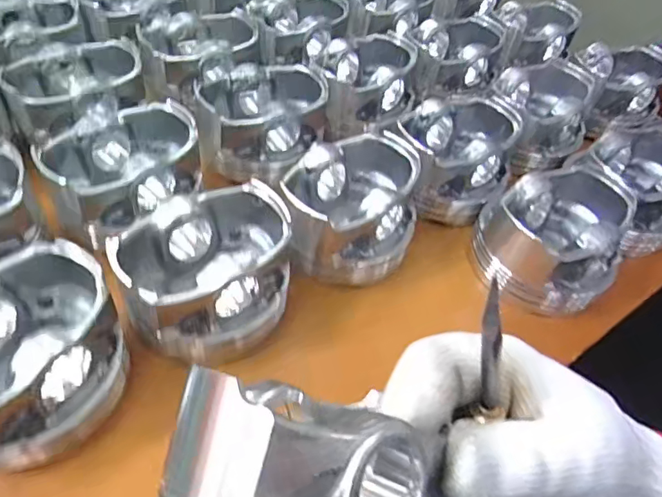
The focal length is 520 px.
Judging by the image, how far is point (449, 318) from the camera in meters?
0.29

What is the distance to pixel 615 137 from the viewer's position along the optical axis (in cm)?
31.9

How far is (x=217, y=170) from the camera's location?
33.2 cm

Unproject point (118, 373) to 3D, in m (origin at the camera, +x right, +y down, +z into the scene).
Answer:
(-0.092, 0.054, 0.223)

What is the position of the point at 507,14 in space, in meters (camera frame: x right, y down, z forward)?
(0.149, -0.197, 0.433)

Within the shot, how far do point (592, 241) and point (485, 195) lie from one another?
74mm

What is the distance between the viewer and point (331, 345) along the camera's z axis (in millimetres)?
267

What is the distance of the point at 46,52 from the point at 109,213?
0.13 metres

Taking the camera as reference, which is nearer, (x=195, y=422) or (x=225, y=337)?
(x=195, y=422)

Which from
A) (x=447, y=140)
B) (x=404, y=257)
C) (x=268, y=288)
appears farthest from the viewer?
(x=447, y=140)

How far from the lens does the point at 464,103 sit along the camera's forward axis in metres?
0.33

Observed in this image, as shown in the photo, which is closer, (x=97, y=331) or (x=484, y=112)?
(x=97, y=331)

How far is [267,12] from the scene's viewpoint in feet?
1.32

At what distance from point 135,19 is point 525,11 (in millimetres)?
325

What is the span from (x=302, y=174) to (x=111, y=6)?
24.1 centimetres

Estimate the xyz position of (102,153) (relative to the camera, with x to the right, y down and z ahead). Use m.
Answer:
(-0.131, -0.054, 0.295)

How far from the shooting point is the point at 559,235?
314mm

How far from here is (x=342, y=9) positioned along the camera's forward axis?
0.40m

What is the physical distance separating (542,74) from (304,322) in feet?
0.88

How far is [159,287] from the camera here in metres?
0.25

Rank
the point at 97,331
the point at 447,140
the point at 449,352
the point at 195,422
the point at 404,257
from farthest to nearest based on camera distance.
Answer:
the point at 447,140
the point at 404,257
the point at 97,331
the point at 449,352
the point at 195,422

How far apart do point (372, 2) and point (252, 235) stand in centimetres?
29.2

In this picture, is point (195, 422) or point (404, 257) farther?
point (404, 257)
